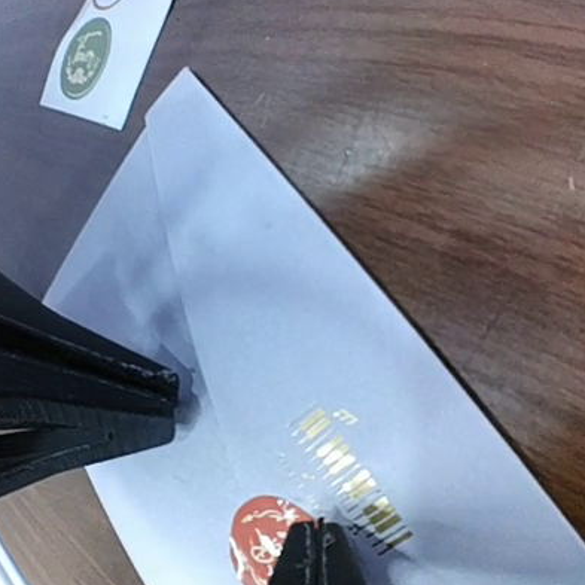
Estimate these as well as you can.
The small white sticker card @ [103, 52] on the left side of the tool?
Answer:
yep
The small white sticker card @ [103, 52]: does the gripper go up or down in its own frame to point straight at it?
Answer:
up
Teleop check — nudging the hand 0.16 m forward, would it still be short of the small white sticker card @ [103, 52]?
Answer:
nope
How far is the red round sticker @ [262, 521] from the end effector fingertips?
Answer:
17 mm
